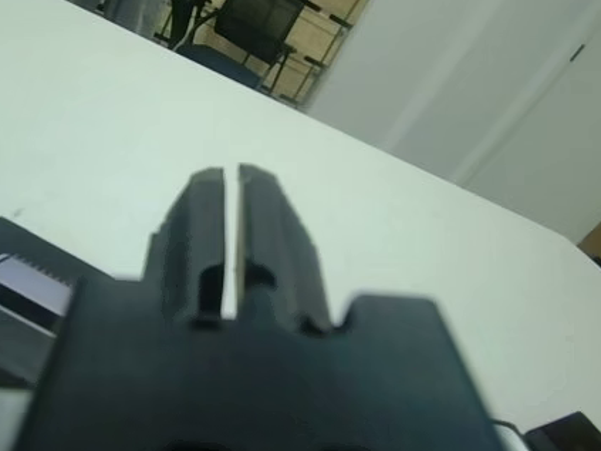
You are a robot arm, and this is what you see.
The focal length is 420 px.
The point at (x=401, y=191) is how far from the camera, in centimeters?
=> The z-distance from the camera to the point at (x=401, y=191) is 54.6 centimeters.
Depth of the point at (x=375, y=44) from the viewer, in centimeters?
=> The depth of the point at (x=375, y=44) is 204.7 centimeters.
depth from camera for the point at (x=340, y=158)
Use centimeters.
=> The point at (x=340, y=158) has a depth from the camera of 53.4 centimeters.
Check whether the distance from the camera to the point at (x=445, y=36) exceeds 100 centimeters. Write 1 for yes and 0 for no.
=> 1
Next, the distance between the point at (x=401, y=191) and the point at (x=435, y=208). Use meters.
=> The point at (x=401, y=191) and the point at (x=435, y=208) sit about 0.052 meters from each other.
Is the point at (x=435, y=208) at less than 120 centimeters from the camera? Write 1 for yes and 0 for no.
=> 1
